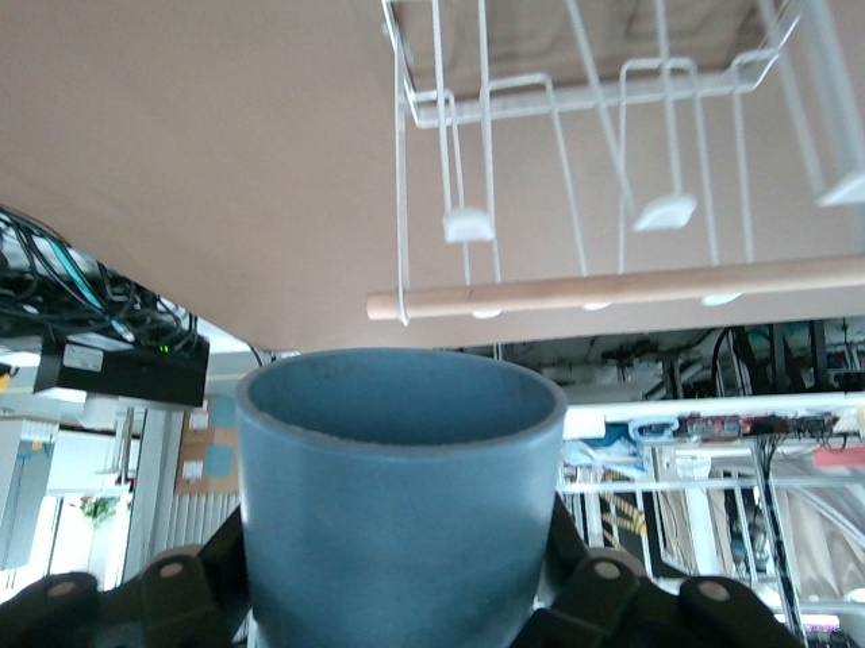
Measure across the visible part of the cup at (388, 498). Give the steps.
Actual span ≈ 6.4 cm
Edges: (242, 498), (554, 498)
Apparent span = 554 − 242 = 312 px
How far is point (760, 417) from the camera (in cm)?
213.4
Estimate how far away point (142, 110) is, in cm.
36.4
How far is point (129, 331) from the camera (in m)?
0.705
